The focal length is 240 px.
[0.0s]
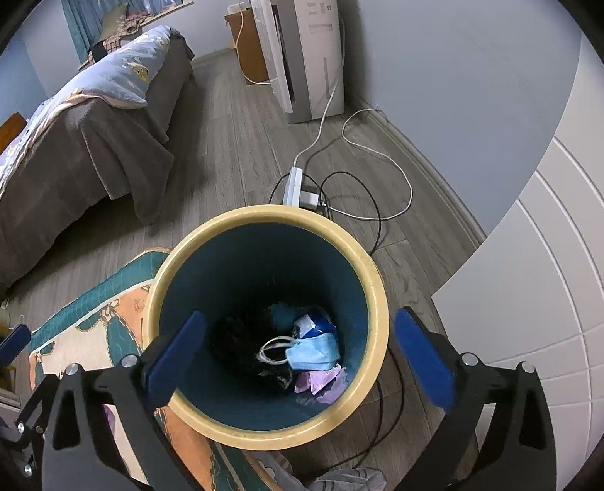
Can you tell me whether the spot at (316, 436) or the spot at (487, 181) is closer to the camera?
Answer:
spot at (316, 436)
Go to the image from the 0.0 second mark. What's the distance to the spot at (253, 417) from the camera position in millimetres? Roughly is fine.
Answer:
201
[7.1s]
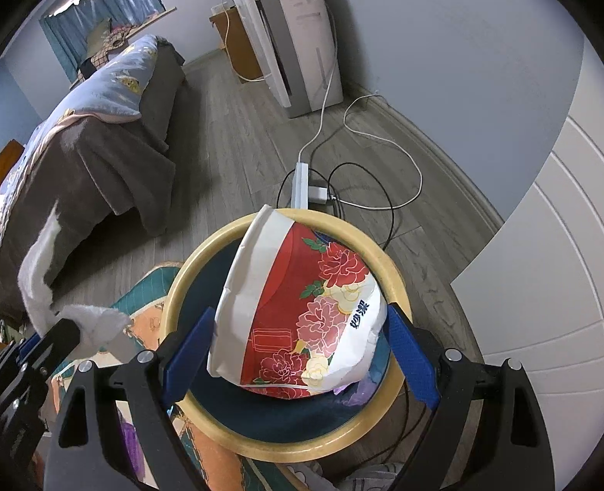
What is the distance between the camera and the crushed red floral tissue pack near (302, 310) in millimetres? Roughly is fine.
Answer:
109
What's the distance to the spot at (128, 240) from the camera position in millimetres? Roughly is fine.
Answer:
707
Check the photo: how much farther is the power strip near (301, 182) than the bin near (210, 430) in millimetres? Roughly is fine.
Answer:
381
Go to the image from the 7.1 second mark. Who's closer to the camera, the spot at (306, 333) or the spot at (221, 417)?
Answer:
spot at (306, 333)
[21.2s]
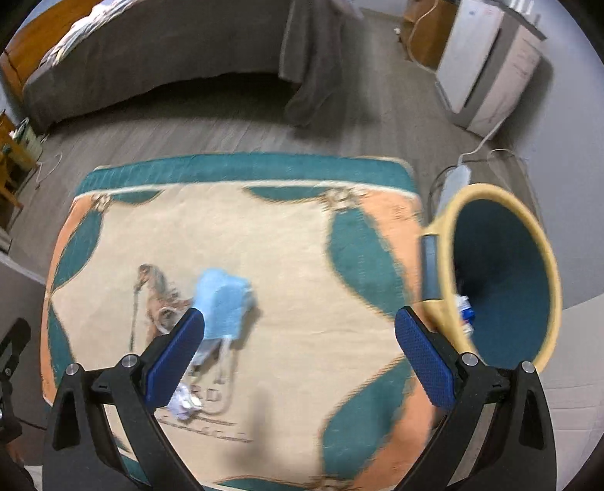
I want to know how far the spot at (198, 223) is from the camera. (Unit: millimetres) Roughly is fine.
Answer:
238
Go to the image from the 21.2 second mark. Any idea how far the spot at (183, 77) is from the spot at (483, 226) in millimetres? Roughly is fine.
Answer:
873
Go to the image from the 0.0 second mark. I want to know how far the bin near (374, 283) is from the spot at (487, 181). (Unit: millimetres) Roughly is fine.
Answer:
377
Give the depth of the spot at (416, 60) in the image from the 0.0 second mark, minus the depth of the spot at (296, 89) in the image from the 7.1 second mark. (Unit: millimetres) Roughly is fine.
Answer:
-320
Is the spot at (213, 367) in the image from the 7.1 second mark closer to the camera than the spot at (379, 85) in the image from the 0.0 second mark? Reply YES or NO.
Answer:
YES.
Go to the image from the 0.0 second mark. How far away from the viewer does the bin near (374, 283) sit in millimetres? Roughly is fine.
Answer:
209
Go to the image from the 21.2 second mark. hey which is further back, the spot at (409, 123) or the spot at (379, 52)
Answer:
spot at (379, 52)
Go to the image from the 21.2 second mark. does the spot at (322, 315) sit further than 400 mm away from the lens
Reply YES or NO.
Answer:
NO.
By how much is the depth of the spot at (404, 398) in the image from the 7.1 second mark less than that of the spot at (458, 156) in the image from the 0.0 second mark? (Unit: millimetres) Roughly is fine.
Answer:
77
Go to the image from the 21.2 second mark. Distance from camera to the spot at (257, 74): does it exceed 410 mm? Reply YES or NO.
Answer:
YES.
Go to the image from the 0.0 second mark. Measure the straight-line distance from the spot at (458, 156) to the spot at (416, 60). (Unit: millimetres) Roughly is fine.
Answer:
257
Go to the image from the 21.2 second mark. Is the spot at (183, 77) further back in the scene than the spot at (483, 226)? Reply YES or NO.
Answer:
YES.
